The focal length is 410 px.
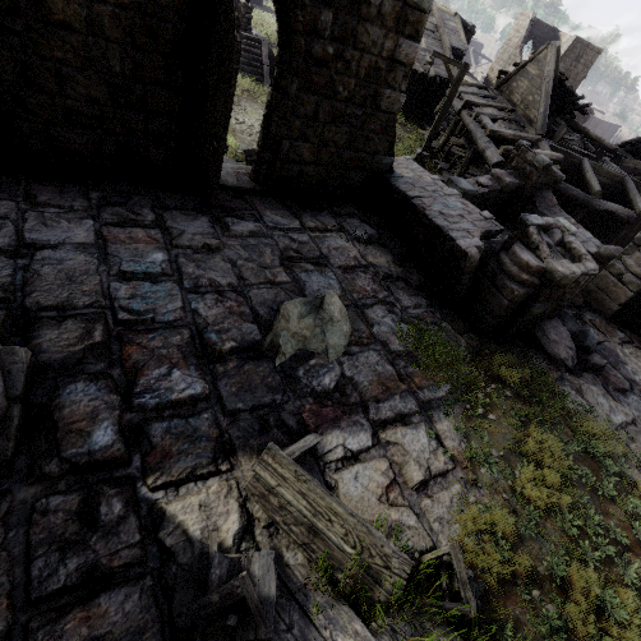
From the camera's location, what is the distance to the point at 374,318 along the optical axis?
7193 millimetres

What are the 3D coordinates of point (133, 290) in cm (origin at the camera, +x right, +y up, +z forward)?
(-258, 42, 591)

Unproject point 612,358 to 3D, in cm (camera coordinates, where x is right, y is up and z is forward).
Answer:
(673, -87, 893)

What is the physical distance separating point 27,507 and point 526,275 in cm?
755

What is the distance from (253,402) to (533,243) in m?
5.73

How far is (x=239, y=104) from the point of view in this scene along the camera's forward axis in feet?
57.7

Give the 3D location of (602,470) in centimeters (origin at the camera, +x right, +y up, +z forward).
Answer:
(443, -236, 611)

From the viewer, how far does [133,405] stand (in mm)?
4720

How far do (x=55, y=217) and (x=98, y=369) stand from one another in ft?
9.90

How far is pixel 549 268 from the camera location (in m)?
7.00

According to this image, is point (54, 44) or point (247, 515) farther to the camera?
point (54, 44)

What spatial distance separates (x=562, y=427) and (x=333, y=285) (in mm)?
4583

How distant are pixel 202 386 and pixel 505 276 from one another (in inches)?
218

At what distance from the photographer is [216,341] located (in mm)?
5717

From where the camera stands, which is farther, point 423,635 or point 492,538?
point 492,538

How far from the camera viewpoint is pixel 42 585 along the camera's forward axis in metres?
3.45

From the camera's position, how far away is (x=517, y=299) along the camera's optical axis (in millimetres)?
7280

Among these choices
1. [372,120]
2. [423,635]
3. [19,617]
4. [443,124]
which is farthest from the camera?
[443,124]

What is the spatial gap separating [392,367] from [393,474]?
1.82 metres

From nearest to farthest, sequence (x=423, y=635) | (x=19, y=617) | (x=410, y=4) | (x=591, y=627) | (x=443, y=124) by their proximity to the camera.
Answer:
1. (x=19, y=617)
2. (x=423, y=635)
3. (x=591, y=627)
4. (x=410, y=4)
5. (x=443, y=124)

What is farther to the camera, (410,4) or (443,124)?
(443,124)

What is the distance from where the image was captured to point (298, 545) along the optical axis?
4.18 meters

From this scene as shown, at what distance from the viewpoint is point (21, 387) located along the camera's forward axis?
3920 millimetres
